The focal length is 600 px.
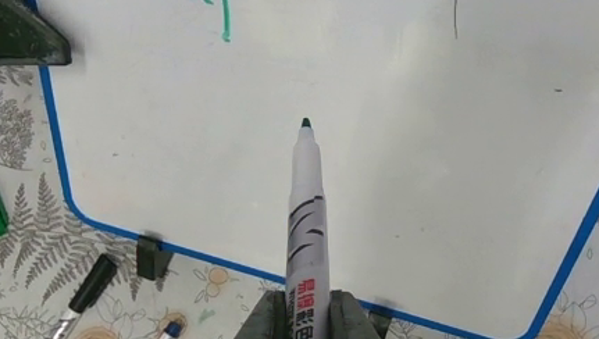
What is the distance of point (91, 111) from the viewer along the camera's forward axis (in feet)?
1.13

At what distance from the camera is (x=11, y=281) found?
16.49 inches

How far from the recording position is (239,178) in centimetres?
33.5

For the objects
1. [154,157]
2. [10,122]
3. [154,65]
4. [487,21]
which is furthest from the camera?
[10,122]

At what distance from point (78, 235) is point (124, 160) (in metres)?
0.10

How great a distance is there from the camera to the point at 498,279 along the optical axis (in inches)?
11.97

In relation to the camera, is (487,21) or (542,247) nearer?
(487,21)

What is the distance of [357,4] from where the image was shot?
263 mm

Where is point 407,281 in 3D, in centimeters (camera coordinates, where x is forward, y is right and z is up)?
(32.7, 6.0, -6.2)

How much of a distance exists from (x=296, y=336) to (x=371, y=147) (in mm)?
185

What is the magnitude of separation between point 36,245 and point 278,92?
0.23 metres

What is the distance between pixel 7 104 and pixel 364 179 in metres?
0.30

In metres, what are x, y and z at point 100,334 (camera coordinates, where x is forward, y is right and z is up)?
(0.397, -0.134, -0.111)

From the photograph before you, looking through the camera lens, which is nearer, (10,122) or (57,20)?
(57,20)

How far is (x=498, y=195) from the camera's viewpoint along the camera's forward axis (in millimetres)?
282

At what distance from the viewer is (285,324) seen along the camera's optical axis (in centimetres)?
11.9

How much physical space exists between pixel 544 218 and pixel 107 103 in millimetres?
235

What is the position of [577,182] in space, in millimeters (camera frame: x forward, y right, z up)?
(264, 123, -6)

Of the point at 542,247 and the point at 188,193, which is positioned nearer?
the point at 542,247

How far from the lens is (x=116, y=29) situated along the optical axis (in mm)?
313

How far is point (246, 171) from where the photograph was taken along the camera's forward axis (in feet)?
1.08

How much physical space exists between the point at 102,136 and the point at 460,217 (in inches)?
8.09

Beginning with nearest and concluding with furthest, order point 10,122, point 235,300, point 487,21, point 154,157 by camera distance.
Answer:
1. point 487,21
2. point 154,157
3. point 235,300
4. point 10,122
